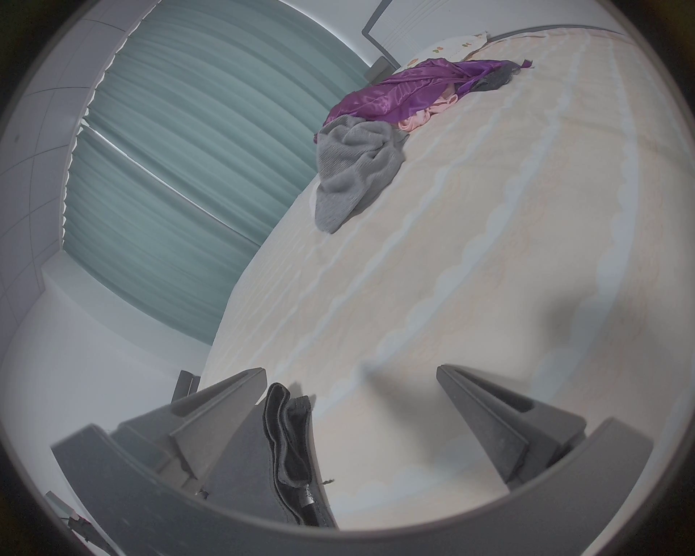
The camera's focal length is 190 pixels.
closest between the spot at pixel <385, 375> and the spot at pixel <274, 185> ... the spot at pixel <385, 375>
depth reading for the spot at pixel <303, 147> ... 1.202 metres
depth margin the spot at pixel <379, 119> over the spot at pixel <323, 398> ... 0.146 metres
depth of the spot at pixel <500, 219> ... 0.099 metres
